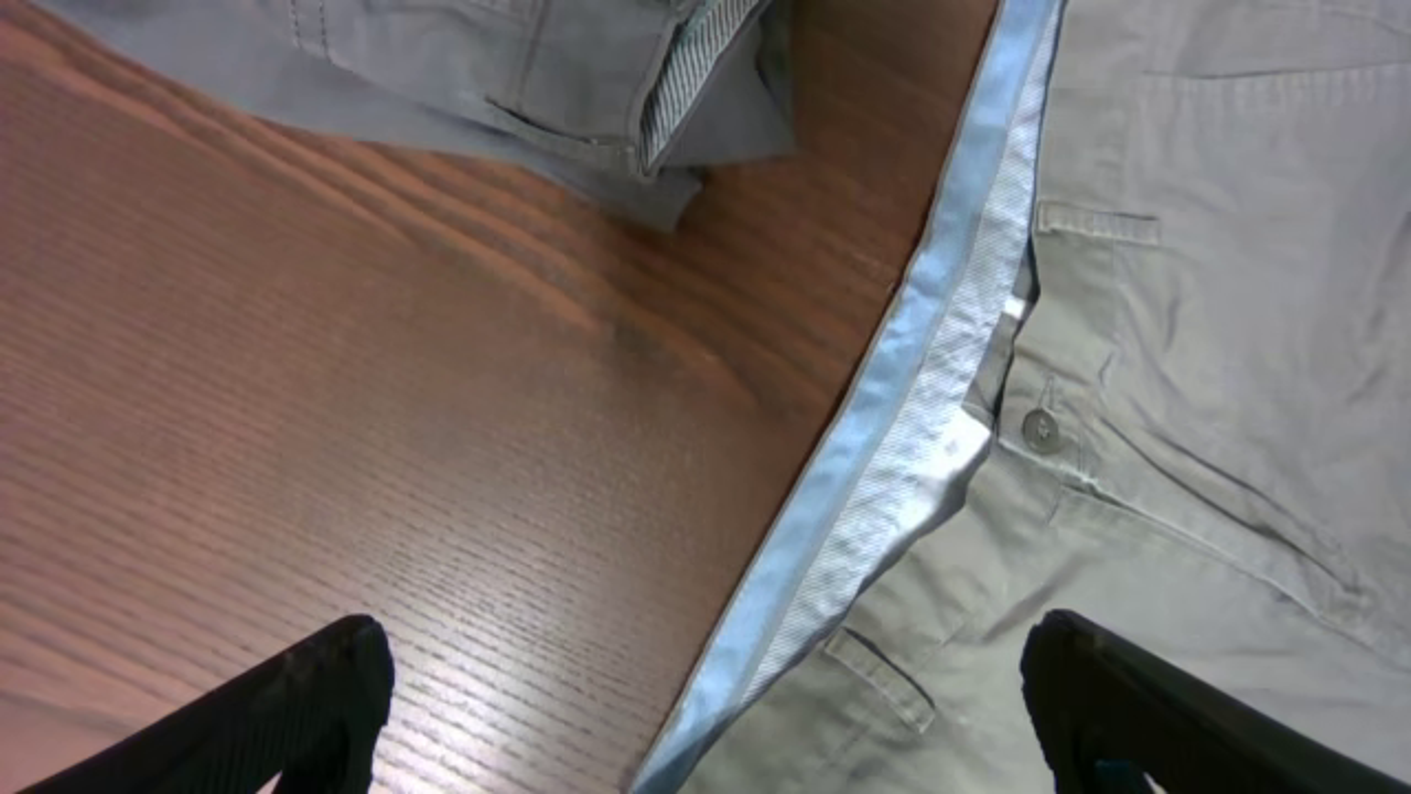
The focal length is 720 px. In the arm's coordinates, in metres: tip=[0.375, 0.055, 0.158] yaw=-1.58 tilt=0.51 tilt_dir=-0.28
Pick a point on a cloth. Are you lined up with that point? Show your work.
Cloth: at (1187, 508)
Going straight down, the gripper lands at: (638, 506)
Error right in the image ≈ 0.223 m
Error up in the image ≈ -0.003 m
Image right, in the arm's axes = (cos(yaw), sin(yaw)) = (cos(-1.58), sin(-1.58)) = (-0.009, -1.000)
Image up, in the arm's axes = (-sin(yaw), cos(yaw)) = (1.000, -0.009)
Move = error right × image right + error up × image up = 0.223 × (-0.009, -1.000) + (-0.003) × (1.000, -0.009) = (-0.005, -0.223) m
Target = tip + move = (0.375, 0.055) + (-0.005, -0.223) = (0.370, -0.168) m
Length of the move = √((-0.005)² + (-0.223)²) = 0.223 m
Lined up (within 0.02 m)? 0.223 ≥ 0.02, so no
